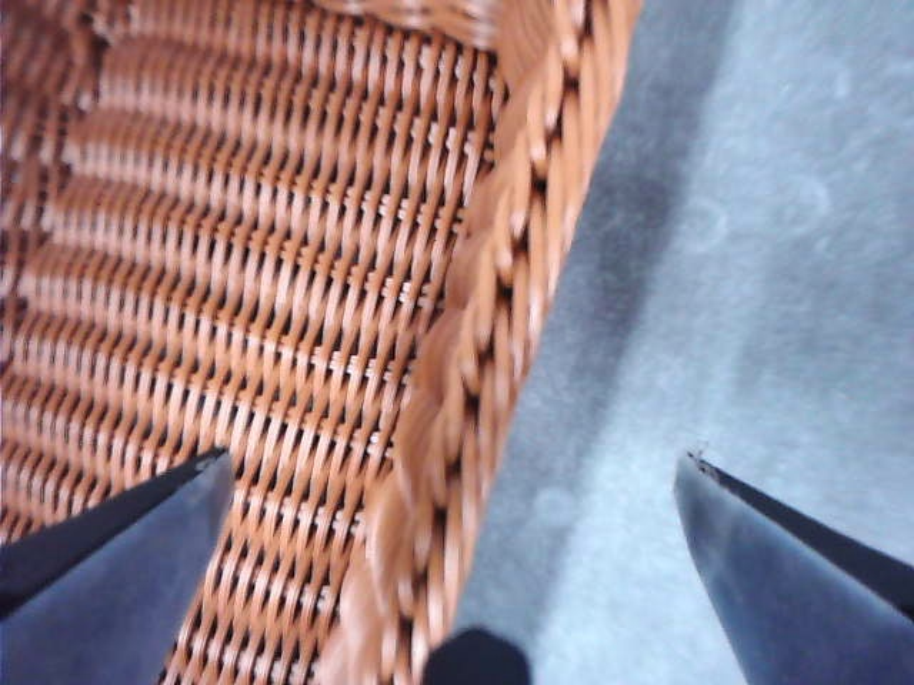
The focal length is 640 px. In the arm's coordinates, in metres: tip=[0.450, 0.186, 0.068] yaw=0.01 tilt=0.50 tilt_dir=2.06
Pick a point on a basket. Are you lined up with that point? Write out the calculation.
Basket: pixel (290, 217)
Going straight down, the gripper lands at: (467, 464)
Offset right in the picture ≈ -0.060 m
Offset up in the picture ≈ 0.064 m
Picture right, in the arm's axes = (cos(yaw), sin(yaw)) = (cos(0.01), sin(0.01)) = (1.000, 0.010)
Picture up, in the arm's axes = (-sin(yaw), cos(yaw)) = (-0.010, 1.000)
Move = offset right × picture right + offset up × picture up = -0.060 × (1.000, 0.010) + 0.064 × (-0.010, 1.000) = (-0.061, 0.063) m
New position = tip + move = (0.450, 0.186) + (-0.061, 0.063) = (0.389, 0.249) m
Distance to move = √((-0.061)² + 0.063²) = 0.088 m
Lined up (within 0.02 m)? 0.088 ≥ 0.02, so no
